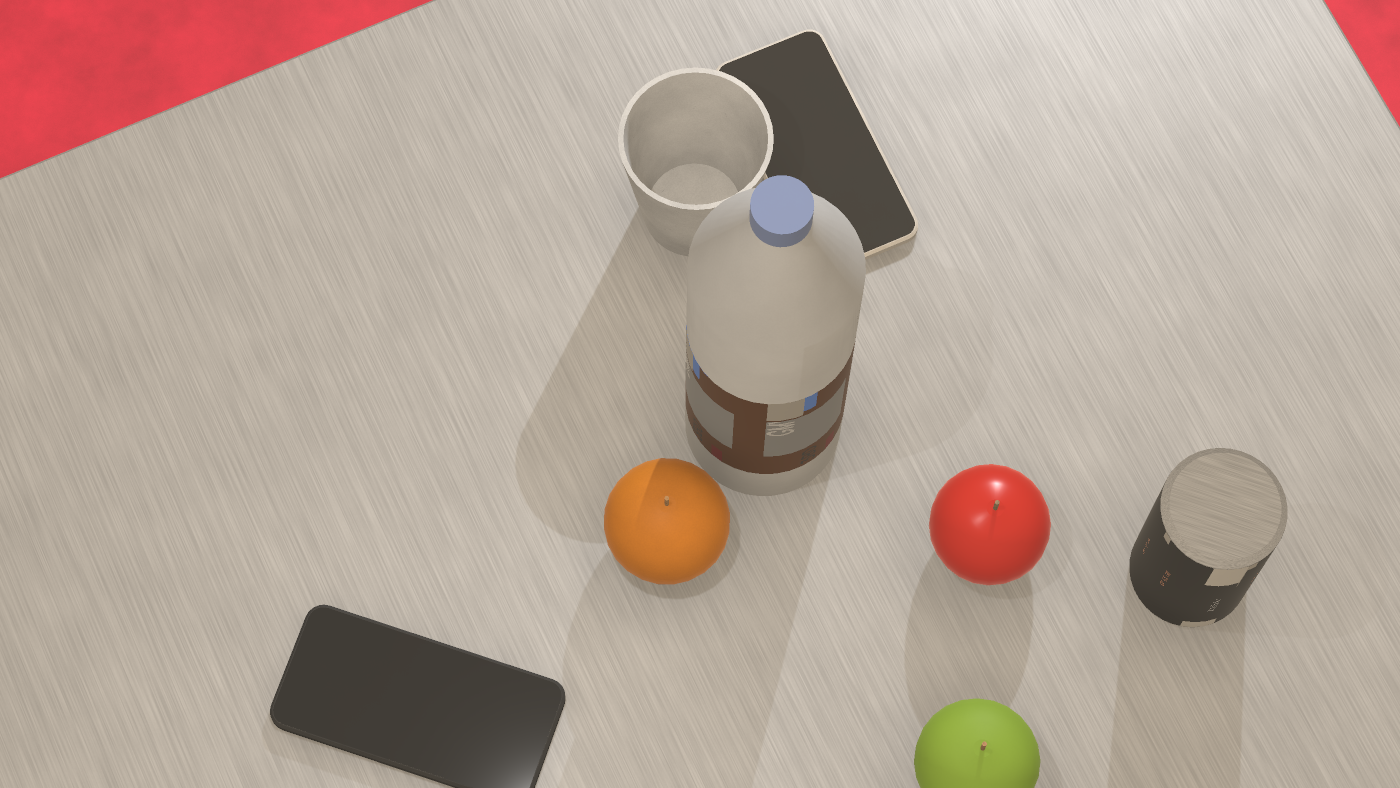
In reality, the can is 0.06 m wide.
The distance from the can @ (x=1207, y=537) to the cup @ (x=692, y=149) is 0.39 m.
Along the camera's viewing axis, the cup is 1.74 m out.
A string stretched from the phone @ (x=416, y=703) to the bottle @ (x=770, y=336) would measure 0.32 m.
